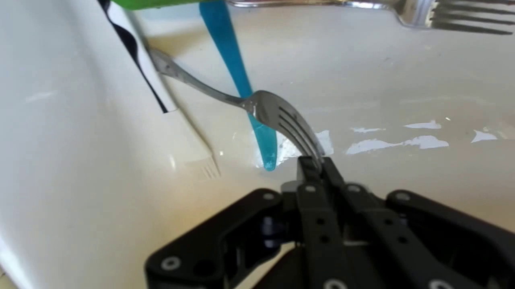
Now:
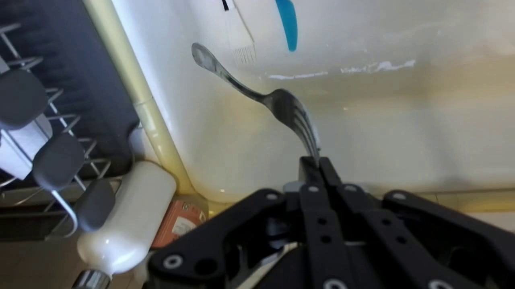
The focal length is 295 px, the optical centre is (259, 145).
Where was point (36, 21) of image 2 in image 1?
out of view
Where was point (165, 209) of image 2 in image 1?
out of view
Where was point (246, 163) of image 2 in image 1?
out of view
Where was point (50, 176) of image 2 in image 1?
out of view
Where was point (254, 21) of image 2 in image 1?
[211, 126]
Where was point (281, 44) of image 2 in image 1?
[252, 158]
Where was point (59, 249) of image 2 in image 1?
out of view
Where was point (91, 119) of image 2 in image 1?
out of view
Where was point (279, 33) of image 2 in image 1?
[247, 143]
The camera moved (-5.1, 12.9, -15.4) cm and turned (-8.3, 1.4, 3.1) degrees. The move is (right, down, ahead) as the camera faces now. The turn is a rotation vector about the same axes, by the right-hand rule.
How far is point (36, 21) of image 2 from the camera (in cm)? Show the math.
Match in image 1: out of view, so can't triangulate
Estimated depth ≈ 25.5 cm
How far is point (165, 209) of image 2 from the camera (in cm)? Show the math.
Match in image 1: out of view, so can't triangulate
Estimated depth ≈ 38.4 cm
